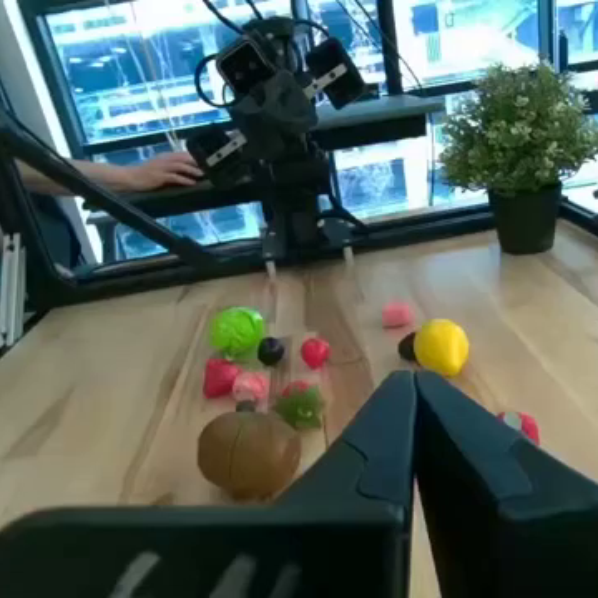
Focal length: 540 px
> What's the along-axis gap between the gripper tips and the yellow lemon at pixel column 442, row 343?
approximately 0.288 meters
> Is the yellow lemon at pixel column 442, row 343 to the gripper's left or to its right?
right
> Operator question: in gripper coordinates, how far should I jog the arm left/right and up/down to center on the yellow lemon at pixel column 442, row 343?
0.049 meters right, then 0.125 meters down
